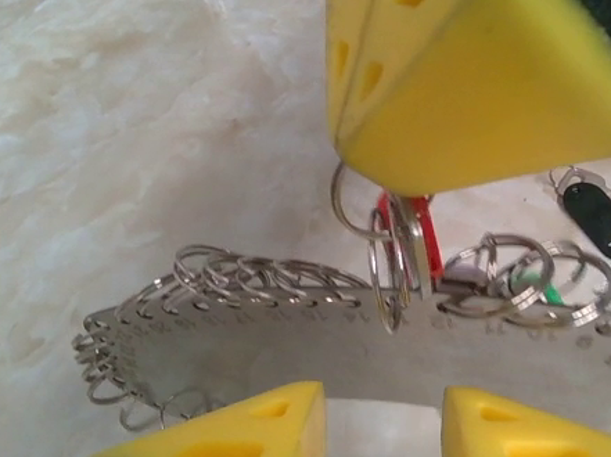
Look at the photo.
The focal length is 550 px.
Moving the black key located at (601,222) and the red key located at (408,229) only sideways so that one eclipses the other as seen from the camera, which gets eclipsed, the red key located at (408,229) or the black key located at (601,222)?
Options: the black key | the red key
=> the black key
Would it be wrong to say the black key located at (601,222) is in the right half of the picture?
Options: no | yes
=> no
If they were matching objects, which would take up fewer pixels in this wrist-camera shot, the black key located at (601,222) or the red key located at (408,229)?
Options: the black key | the red key
=> the black key
For 'the gripper does not have the black key located at (601,222) on its ___ side' to be inaccurate in the camera view, which word goes in the blank, right or left?
Options: right | left
=> right
